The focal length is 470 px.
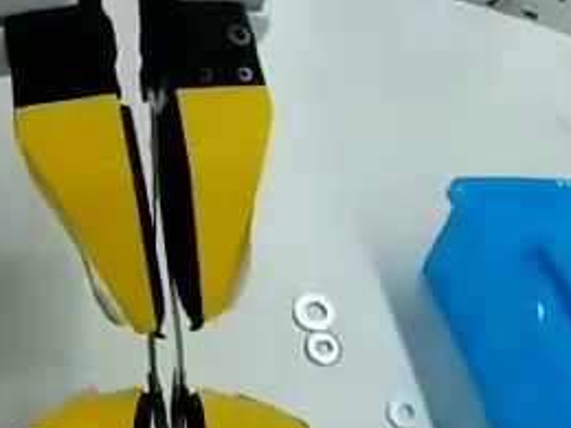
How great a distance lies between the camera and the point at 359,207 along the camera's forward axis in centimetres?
26.5

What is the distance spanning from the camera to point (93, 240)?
0.078m

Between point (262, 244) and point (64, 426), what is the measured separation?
15.2cm

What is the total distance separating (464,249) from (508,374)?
0.198 feet

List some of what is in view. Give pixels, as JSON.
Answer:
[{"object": "tweezers", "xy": [165, 407]}]

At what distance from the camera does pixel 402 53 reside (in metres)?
0.489

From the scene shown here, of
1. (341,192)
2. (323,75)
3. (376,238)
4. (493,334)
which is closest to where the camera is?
(493,334)

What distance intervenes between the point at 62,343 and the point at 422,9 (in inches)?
28.91

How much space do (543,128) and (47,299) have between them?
46.9cm

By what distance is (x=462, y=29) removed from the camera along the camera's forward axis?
0.659 metres

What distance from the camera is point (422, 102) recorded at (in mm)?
398

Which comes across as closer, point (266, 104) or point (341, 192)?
point (266, 104)

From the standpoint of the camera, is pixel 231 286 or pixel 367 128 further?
pixel 367 128

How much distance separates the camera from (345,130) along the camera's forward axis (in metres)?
0.328

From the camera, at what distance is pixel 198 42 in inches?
3.66

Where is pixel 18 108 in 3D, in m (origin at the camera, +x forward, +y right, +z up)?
(0.074, -0.049, 0.020)

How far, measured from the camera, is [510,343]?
169 millimetres

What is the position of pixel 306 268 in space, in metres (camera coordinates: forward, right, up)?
(0.221, 0.010, -0.026)
